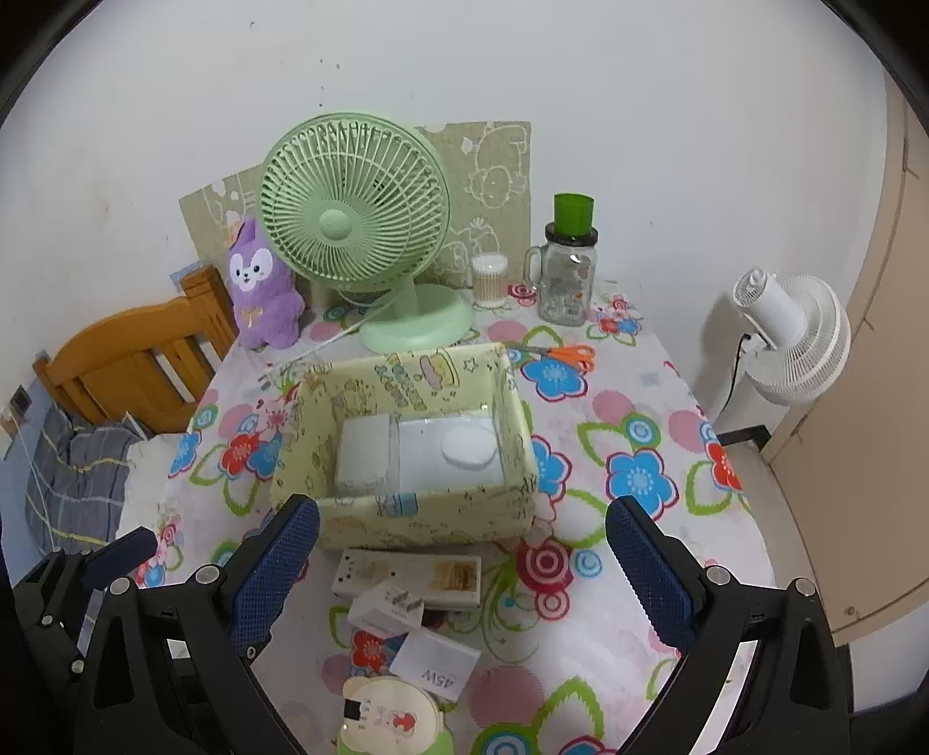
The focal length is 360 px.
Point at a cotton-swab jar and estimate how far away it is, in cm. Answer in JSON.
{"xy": [491, 279], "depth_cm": 50.6}
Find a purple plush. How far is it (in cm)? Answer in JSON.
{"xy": [265, 291], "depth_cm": 46.4}
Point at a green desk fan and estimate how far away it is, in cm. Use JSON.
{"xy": [349, 233], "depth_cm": 30.8}
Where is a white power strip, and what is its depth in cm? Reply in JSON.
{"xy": [407, 575], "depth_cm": 25.8}
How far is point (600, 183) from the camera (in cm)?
47.2
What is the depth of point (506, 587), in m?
0.27
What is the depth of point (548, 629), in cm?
23.6
